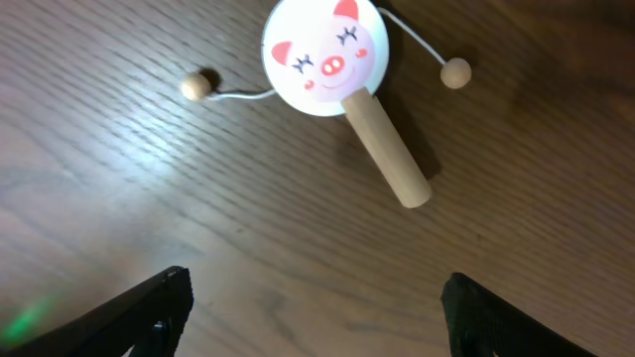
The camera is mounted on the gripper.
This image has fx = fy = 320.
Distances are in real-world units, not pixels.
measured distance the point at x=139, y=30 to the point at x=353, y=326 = 19.7 centimeters
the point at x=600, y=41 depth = 12.6 centimeters
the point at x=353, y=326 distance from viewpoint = 20.2 centimeters
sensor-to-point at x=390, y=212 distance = 16.5 centimeters
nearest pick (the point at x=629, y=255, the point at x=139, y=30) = The point at x=139, y=30
